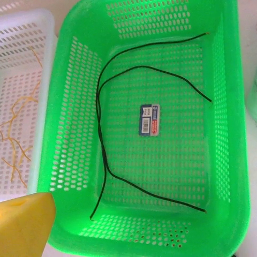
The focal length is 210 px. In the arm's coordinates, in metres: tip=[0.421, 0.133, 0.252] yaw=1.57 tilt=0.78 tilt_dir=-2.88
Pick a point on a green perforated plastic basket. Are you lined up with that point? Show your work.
Green perforated plastic basket: at (227, 107)
Spot straight below the gripper: (197, 193)
Offset right in the image ≈ 0.044 m
Offset up in the image ≈ 0.098 m
Image right, in the arm's axes = (cos(yaw), sin(yaw)) = (cos(1.57), sin(1.57)) = (0.001, 1.000)
Image up, in the arm's axes = (-sin(yaw), cos(yaw)) = (-1.000, 0.001)
Move = offset right · image right + offset up · image up = 0.044 · (0.001, 1.000) + 0.098 · (-1.000, 0.001) = (-0.098, 0.044) m
Target = tip + move = (0.421, 0.133) + (-0.098, 0.044) = (0.323, 0.177) m
Distance to move = √((-0.098)² + 0.044²) = 0.107 m
Lined up (within 0.02 m)? 0.107 ≥ 0.02, so no
